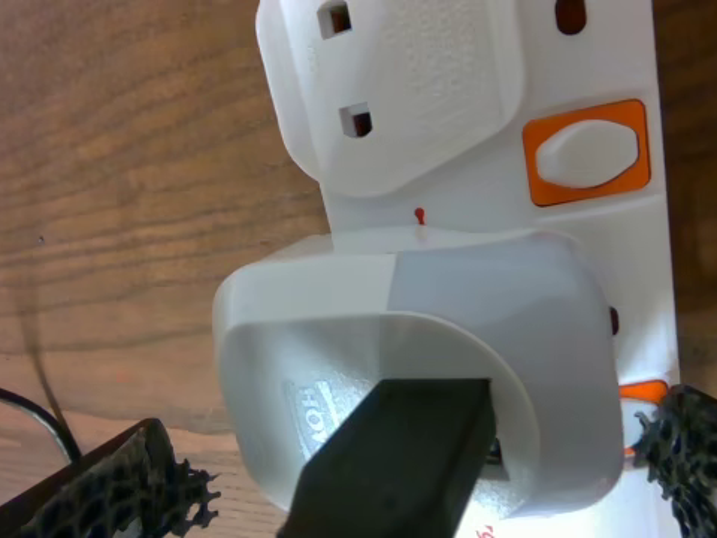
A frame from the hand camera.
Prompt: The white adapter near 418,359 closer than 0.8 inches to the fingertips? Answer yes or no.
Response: No

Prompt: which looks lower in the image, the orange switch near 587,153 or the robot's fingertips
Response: The robot's fingertips

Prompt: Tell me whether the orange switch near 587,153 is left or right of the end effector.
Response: Right

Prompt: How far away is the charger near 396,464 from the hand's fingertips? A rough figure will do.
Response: 4 centimetres

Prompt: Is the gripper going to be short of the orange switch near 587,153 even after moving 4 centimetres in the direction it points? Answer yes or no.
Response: No

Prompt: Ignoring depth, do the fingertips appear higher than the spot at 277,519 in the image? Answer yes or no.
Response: Yes

